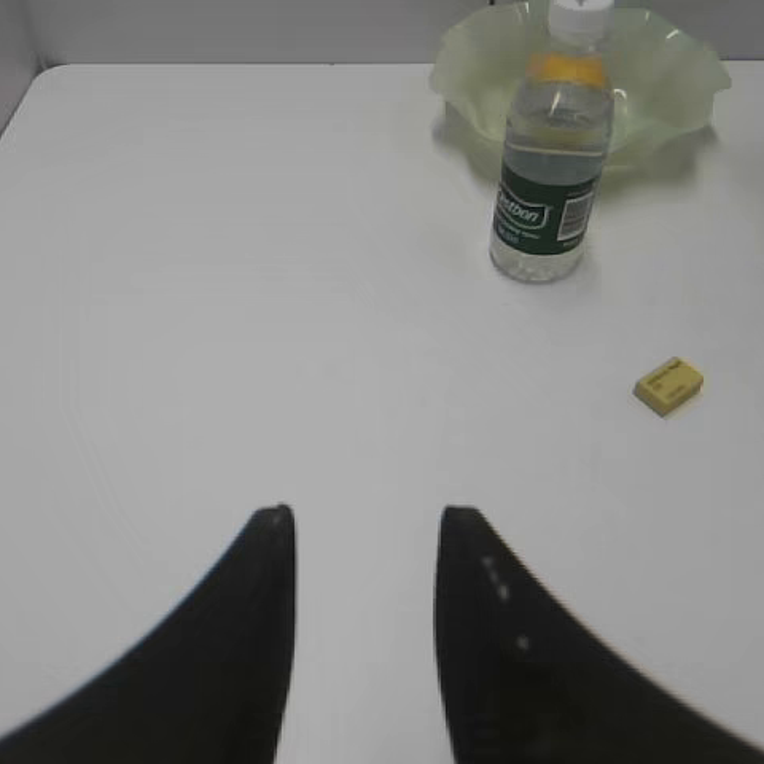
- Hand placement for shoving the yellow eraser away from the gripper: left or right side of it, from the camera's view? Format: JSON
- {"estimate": "left"}
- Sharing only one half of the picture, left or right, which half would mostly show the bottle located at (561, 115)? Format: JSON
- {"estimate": "right"}
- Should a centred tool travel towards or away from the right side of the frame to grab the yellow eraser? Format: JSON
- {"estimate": "towards"}
